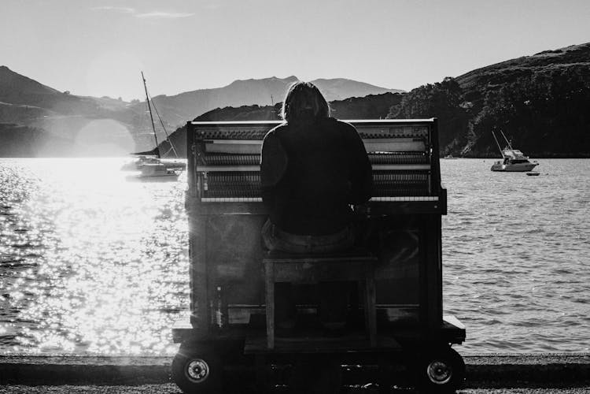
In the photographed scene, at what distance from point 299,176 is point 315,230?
42 cm

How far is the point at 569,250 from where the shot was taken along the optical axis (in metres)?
34.5

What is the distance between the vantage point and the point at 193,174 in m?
6.24

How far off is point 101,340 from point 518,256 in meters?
20.4

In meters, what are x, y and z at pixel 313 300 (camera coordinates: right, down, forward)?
(0.16, 0.87, 6.20)

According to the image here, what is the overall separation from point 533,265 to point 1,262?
2390cm

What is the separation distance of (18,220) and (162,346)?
47.9 m

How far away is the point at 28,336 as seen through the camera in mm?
18734

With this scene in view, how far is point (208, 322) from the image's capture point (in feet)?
21.0

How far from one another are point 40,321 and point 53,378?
14.8 meters

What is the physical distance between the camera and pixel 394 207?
20.5 feet

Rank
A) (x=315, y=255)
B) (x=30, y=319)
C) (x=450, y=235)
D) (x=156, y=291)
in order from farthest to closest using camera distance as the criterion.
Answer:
1. (x=450, y=235)
2. (x=156, y=291)
3. (x=30, y=319)
4. (x=315, y=255)

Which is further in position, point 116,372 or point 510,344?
point 510,344

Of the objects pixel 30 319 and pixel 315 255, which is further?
pixel 30 319

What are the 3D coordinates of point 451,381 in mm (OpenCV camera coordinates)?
(1285, 1518, 6078)

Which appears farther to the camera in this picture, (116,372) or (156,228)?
(156,228)

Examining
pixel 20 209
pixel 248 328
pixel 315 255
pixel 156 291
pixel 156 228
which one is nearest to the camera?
pixel 315 255

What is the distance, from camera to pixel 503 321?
18781 mm

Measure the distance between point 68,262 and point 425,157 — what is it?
1224 inches

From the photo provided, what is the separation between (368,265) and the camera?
548 cm

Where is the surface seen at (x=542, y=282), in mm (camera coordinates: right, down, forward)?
(8398, 2897, 25078)

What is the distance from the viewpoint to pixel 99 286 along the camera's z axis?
2714 centimetres

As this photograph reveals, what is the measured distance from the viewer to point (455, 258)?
3138cm
